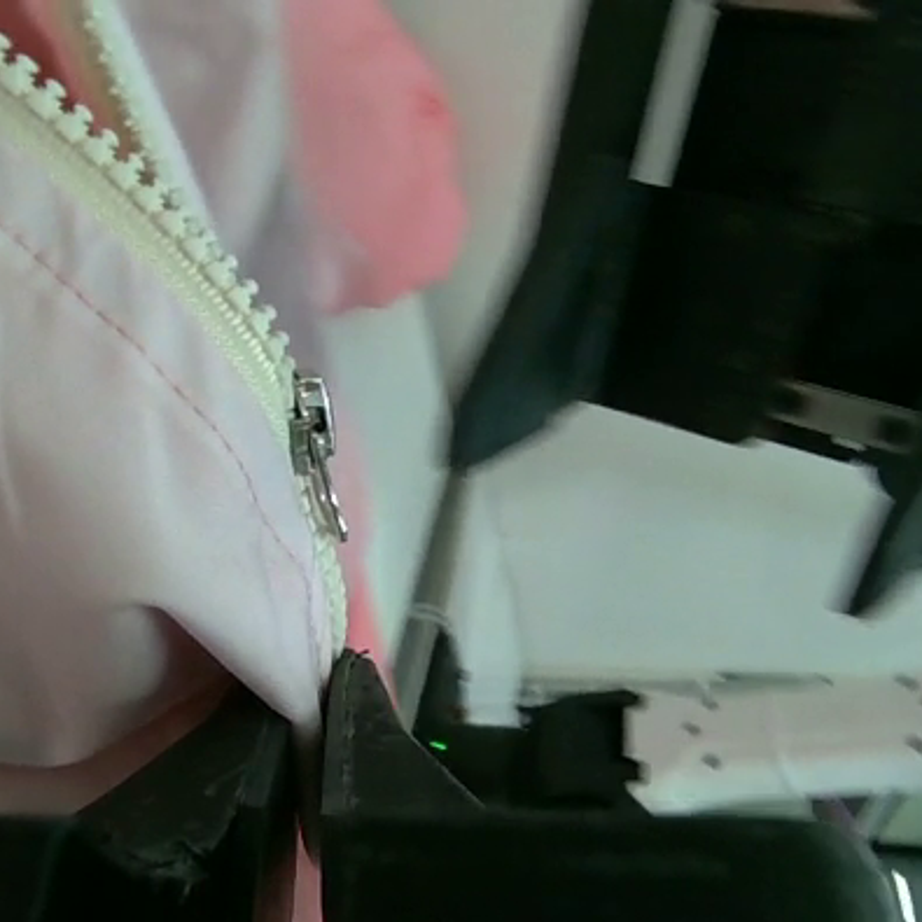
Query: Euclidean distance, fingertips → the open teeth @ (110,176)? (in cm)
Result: 8.0 centimeters.
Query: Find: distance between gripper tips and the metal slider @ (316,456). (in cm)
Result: 4.2 centimeters.
